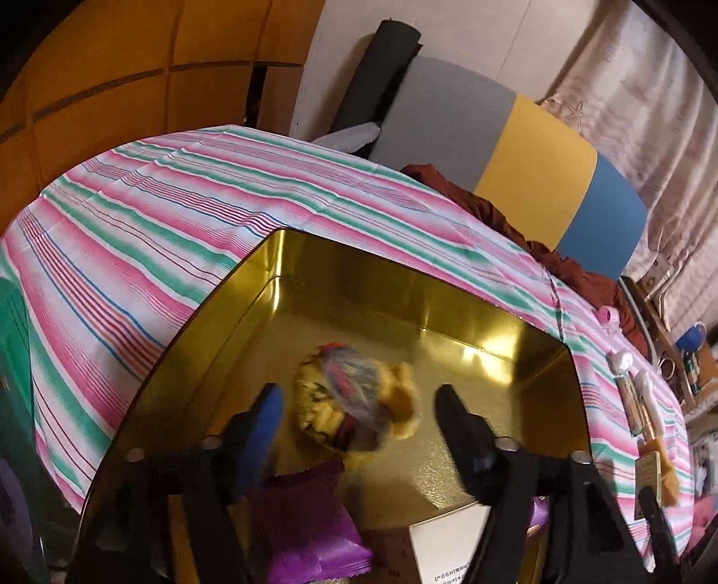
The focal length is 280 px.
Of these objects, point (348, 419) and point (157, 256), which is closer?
point (348, 419)

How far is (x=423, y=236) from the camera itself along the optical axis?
0.331m

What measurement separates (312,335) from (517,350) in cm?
18.4

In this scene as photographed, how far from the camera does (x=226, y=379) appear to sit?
16.1cm

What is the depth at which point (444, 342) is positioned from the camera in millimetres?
232

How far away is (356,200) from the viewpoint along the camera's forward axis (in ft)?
1.143

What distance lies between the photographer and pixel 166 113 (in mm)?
454

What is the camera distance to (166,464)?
2.43 inches

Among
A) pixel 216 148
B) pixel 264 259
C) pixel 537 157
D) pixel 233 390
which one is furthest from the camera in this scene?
pixel 537 157

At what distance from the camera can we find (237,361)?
0.562 feet

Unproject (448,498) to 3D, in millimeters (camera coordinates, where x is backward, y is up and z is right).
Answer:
(-147, -123, 62)

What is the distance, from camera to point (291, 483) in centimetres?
11.6

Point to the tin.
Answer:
[449,309]

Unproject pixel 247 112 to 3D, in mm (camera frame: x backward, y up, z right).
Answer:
(-778, 765, -416)

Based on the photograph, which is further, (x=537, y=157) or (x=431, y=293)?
(x=537, y=157)

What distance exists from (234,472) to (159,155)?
525mm

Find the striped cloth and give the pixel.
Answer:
(135, 233)

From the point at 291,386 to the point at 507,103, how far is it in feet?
3.373

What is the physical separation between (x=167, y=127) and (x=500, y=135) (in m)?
1.015
